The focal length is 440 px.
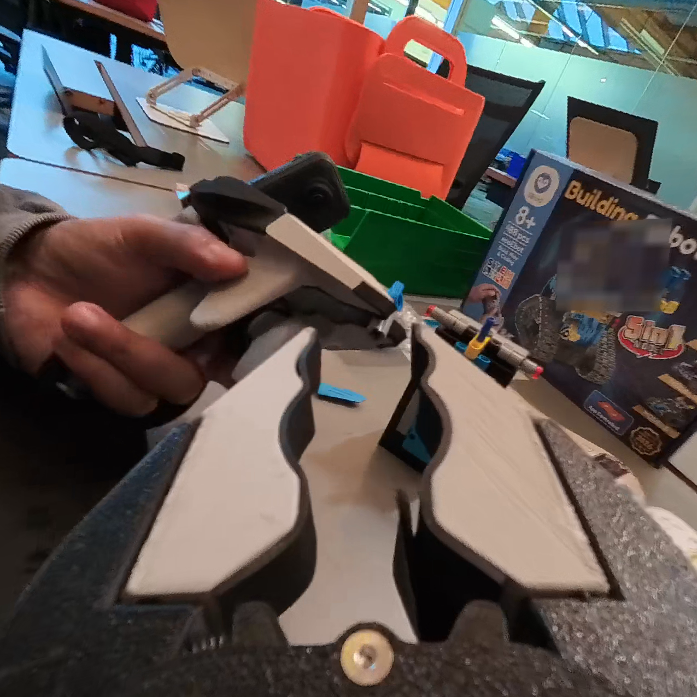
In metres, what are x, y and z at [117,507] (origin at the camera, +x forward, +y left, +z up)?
(0.076, 0.039, -0.027)

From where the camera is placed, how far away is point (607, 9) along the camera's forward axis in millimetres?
4364

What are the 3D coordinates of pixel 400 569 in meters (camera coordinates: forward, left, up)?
(0.240, -0.031, -0.126)

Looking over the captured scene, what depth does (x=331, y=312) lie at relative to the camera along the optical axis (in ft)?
0.623

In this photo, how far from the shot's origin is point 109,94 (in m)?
1.051

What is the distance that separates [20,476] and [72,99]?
1.031 metres

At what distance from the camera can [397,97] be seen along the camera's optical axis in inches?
26.65

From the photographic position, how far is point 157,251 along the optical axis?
203 millimetres

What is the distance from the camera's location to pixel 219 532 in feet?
0.230

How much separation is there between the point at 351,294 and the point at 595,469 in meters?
0.101

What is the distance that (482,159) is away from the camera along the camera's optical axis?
1.294 meters

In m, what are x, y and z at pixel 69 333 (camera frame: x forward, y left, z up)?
(0.190, 0.114, 0.005)

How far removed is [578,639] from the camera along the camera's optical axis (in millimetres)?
53

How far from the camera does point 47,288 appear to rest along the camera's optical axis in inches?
8.86
